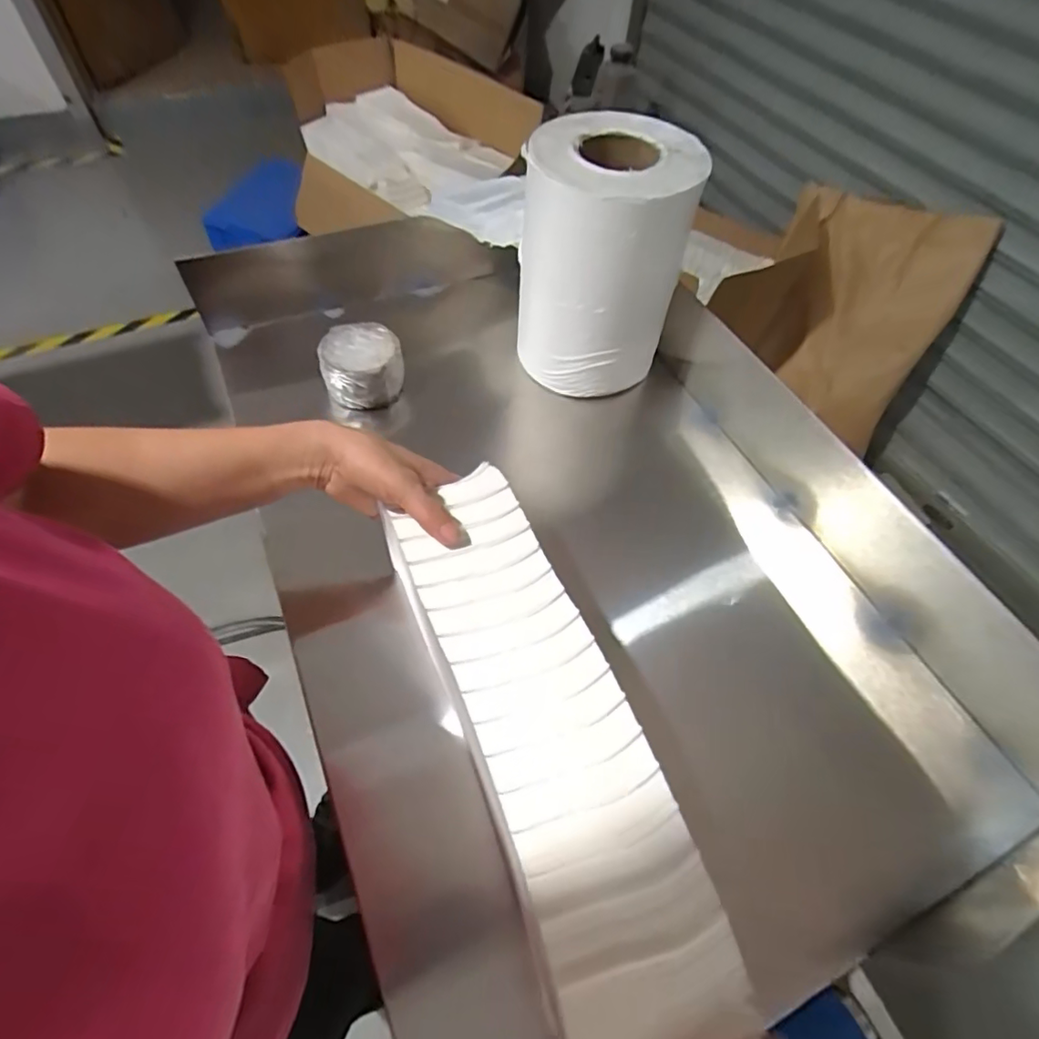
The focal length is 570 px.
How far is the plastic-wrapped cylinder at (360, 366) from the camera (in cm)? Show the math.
Endpoints: (360, 322), (360, 410)
Real size ≈ 9.8 cm
Size in the image = 410 − 322 = 88 px
Distance from the camera = focal length × real size / size in the image = 570 × 9.8 / 88 = 63.5 cm
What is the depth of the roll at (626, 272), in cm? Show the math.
Endpoints: (632, 112), (548, 390)
Real size ≈ 30.6 cm
Size in the image = √((632 − 548)² + (390 − 112)²) = 290 px
Distance from the camera = focal length × real size / size in the image = 570 × 30.6 / 290 = 60.1 cm
